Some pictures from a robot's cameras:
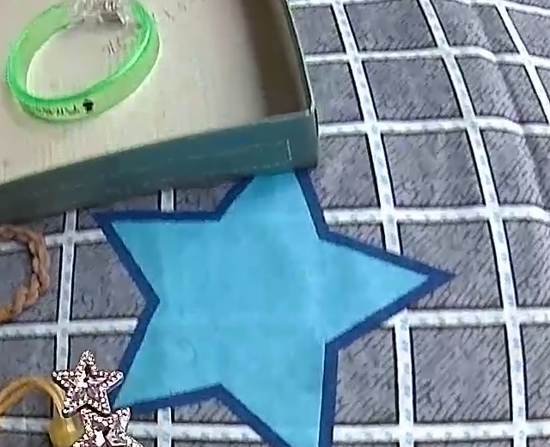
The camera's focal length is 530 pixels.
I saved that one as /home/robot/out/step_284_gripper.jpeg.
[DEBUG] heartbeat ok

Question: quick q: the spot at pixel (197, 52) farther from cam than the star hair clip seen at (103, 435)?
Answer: Yep.

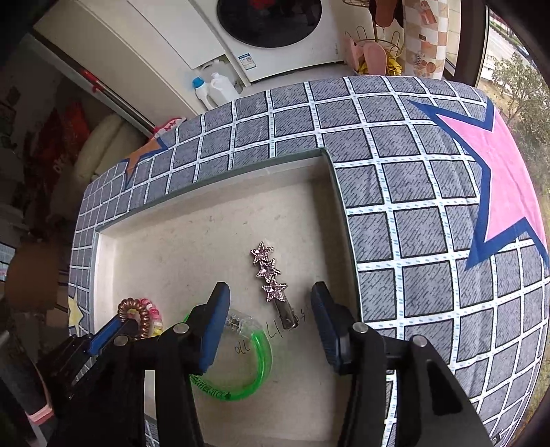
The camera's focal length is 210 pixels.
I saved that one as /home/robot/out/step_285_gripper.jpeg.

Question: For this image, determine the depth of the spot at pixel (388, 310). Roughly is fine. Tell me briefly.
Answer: I'd estimate 4 inches.

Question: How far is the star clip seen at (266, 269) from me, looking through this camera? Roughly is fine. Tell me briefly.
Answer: It's 6 inches away.

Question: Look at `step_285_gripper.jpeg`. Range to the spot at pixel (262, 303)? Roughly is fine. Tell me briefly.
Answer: It's 6 inches away.

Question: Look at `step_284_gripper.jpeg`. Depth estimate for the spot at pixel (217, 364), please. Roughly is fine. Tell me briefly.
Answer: I'd estimate 7 inches.

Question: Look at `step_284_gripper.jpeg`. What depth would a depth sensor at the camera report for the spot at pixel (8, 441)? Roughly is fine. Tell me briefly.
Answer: Looks like 7 inches.

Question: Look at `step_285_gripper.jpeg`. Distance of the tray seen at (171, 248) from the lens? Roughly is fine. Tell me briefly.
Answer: Close to 7 inches.

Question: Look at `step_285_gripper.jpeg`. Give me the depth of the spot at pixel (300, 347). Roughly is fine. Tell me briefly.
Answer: 5 inches.

